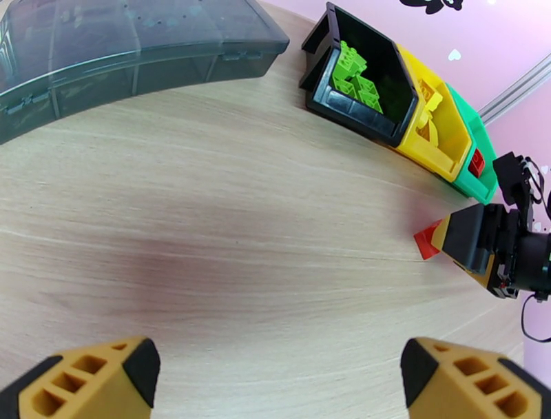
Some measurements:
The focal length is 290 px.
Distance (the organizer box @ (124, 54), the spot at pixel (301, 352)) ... 26 centimetres
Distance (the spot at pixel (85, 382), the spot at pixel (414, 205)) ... 35 centimetres
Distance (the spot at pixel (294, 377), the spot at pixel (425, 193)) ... 28 centimetres
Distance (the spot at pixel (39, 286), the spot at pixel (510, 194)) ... 42 centimetres
